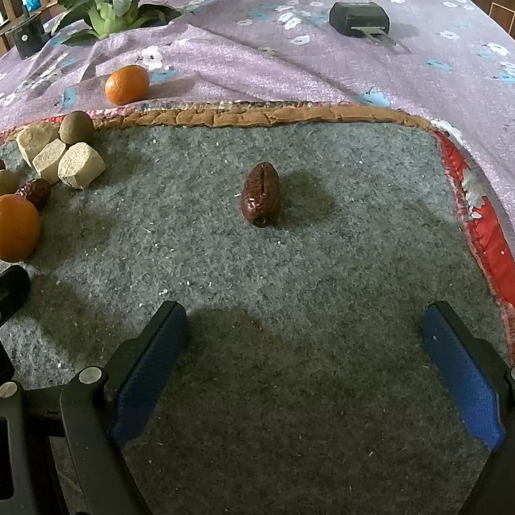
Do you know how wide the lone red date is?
Roughly 1.7 cm
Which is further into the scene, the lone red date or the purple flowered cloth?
The purple flowered cloth
